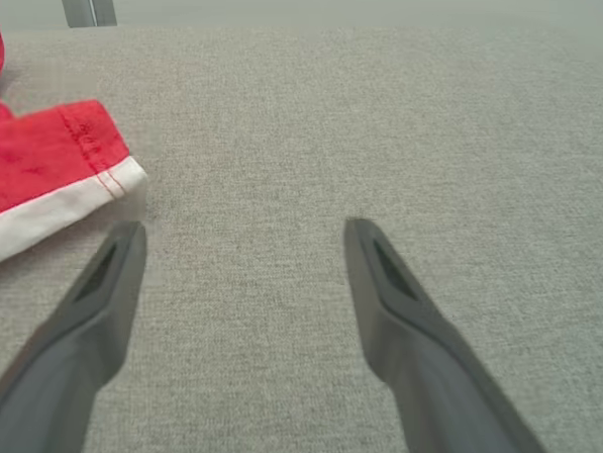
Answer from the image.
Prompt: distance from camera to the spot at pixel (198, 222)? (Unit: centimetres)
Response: ~21.9 cm

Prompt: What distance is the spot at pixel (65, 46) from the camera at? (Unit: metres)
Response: ~0.343 m

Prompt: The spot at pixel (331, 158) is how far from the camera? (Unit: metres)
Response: ~0.261 m

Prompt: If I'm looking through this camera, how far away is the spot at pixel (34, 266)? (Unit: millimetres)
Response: ~193 mm

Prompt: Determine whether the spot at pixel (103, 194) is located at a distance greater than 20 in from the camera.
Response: no

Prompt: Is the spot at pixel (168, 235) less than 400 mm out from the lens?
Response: yes

